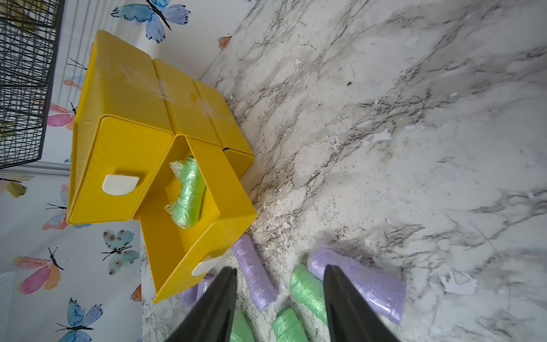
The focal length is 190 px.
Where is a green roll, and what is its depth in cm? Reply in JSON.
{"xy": [185, 209], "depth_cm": 29.6}
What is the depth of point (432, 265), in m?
0.194
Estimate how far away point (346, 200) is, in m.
0.255
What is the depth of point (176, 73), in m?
0.367
